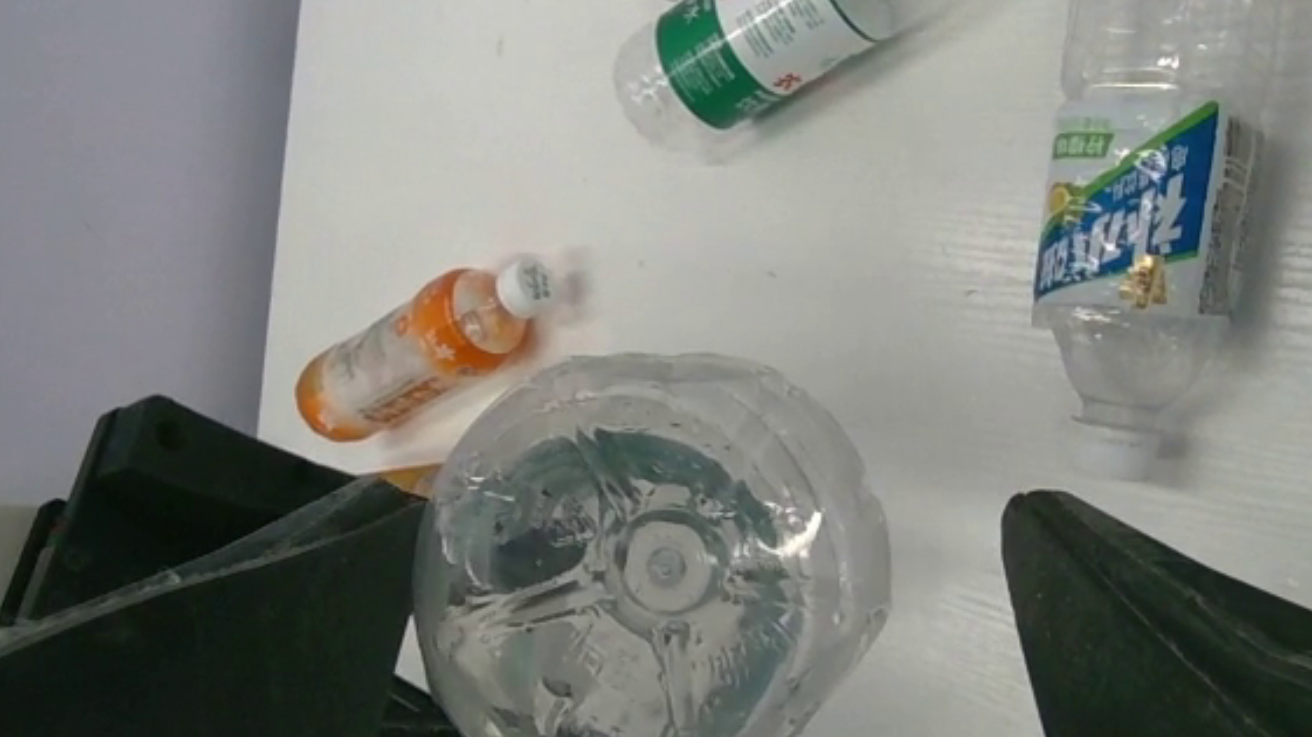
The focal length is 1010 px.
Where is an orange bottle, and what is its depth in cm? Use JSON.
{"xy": [450, 335], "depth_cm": 57.8}
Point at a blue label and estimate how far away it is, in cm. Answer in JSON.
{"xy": [1126, 214], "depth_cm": 33.9}
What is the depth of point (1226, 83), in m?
0.33
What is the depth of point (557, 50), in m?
0.61
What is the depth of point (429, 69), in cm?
69.5
